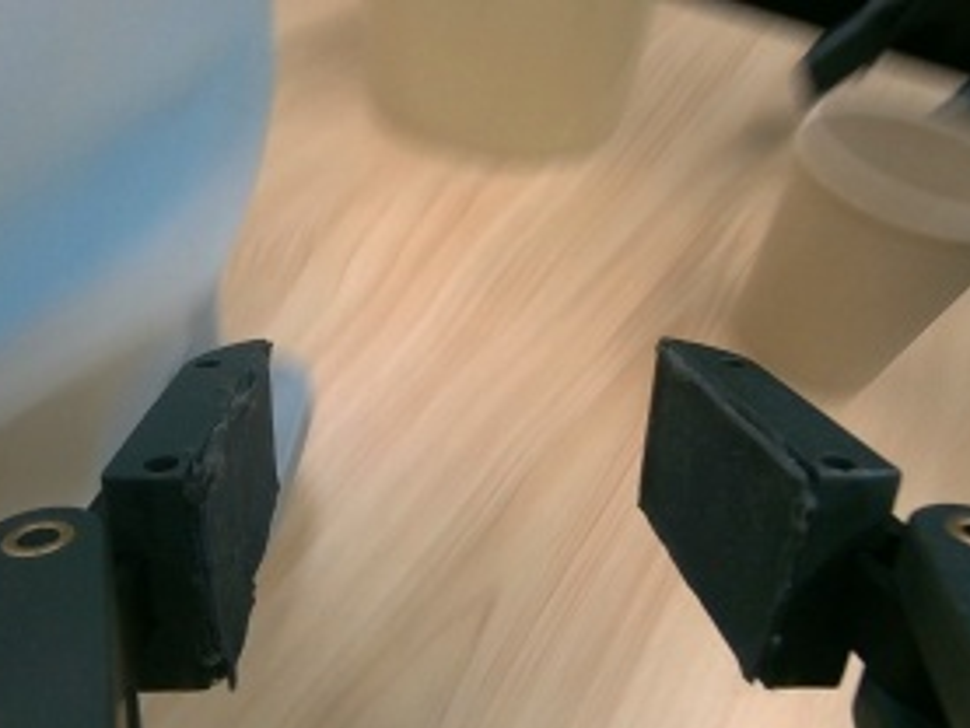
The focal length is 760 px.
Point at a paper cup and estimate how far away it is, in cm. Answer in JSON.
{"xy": [905, 225], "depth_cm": 21.7}
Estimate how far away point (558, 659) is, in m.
0.20
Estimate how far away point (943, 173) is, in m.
0.26
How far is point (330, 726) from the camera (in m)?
0.19
